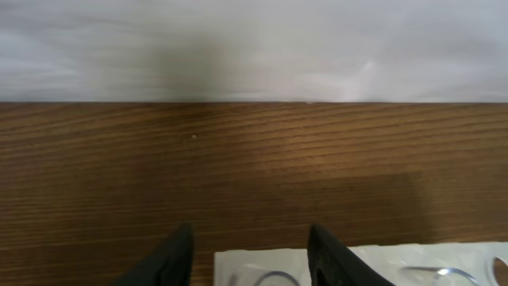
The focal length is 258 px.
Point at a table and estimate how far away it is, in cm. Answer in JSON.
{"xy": [348, 198], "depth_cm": 22.6}
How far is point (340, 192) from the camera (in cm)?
22.8
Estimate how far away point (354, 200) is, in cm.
22.6
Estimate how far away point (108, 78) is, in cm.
22.3
